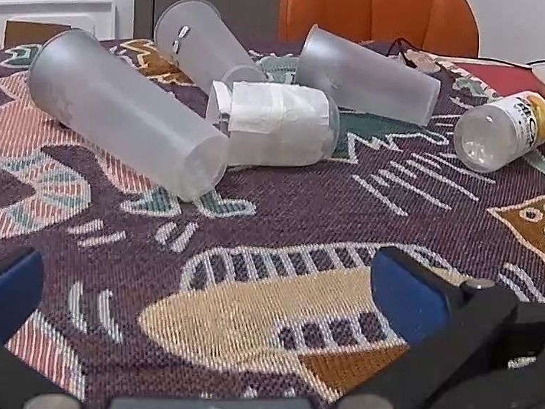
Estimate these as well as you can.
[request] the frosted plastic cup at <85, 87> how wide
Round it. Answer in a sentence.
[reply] A grasp on the frosted plastic cup at <85, 87> requires a jaw opening of about 0.06 metres.
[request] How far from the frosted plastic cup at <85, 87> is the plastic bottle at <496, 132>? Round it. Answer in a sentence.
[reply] From the plastic bottle at <496, 132> to the frosted plastic cup at <85, 87> it is 0.35 metres.
